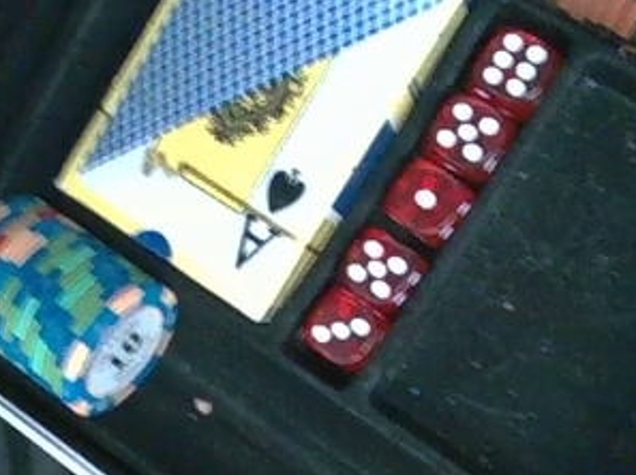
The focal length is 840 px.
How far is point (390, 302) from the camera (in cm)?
20.3
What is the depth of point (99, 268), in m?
0.209
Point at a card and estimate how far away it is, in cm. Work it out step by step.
Location: (262, 90)
Edges: (147, 28), (375, 160)
Size in pixels = sqrt((375 - 147)^2 + (160 - 28)^2) = 263 px
True size: about 6.7 cm
Distance = focal length * true size / size in pixels = 840 * 6.7 / 263 = 21.4 cm
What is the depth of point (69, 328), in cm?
20.4
